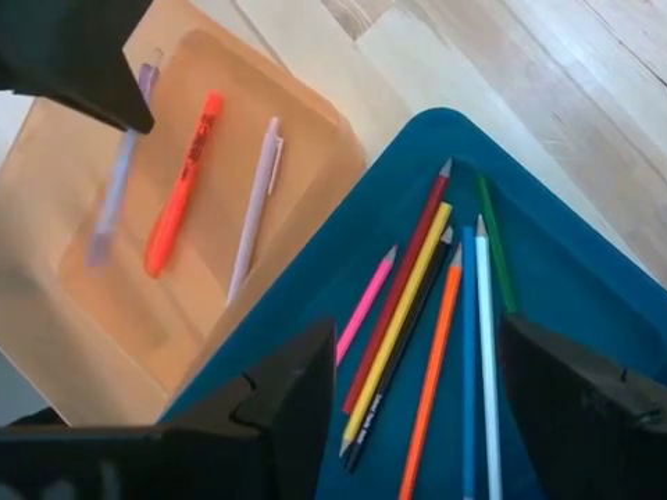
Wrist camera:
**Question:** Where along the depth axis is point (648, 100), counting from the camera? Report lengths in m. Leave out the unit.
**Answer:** 0.228

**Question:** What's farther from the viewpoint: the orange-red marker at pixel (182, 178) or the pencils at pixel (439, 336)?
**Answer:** orange-red marker

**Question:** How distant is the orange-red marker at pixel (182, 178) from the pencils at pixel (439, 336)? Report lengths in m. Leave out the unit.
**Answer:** 0.209

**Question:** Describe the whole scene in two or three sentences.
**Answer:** Two trays sit on a light wooden surface, one peach-orange and one dark blue. The orange tray holds a bright orange-red marker and pale purple pens, while the blue tray holds colored pencils in several colors. Dark gripper parts show at the edges of the view.

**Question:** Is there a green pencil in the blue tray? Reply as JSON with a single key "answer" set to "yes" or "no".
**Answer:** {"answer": "yes"}

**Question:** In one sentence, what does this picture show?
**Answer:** It shows a close view of pens and a marker in an orange tray beside colored pencils in a blue tray, with black gripper parts around the edges.

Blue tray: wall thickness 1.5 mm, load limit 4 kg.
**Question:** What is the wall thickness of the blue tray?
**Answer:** The blue tray's wall thickness is 1.5 mm.

